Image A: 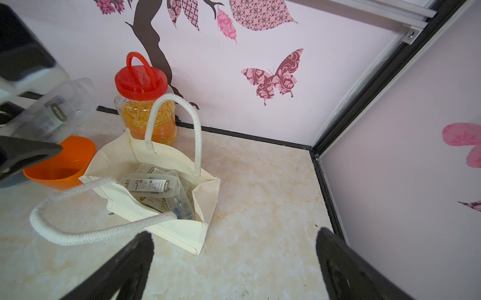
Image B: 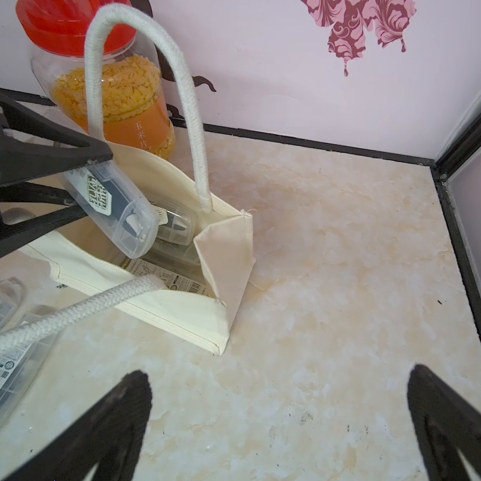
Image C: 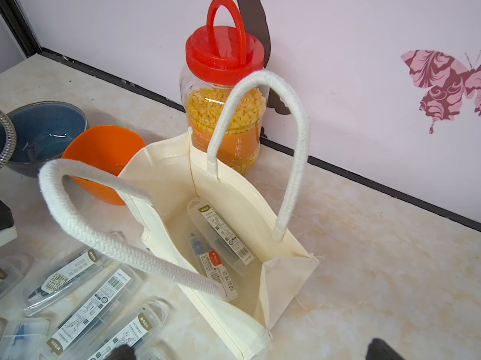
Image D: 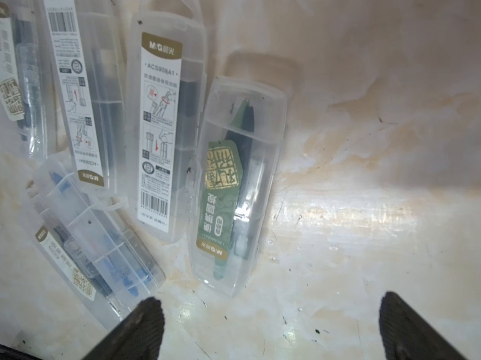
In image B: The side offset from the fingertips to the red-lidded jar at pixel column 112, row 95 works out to 202 millimeters left.
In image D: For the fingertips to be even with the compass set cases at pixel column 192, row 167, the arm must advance 68 millimeters.
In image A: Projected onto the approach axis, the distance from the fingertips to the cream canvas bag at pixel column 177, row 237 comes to 175 millimeters.
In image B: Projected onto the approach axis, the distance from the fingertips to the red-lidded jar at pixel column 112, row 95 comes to 292 millimeters.
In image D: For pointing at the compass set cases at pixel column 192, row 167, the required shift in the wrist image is up.
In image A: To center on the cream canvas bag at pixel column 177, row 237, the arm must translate left.
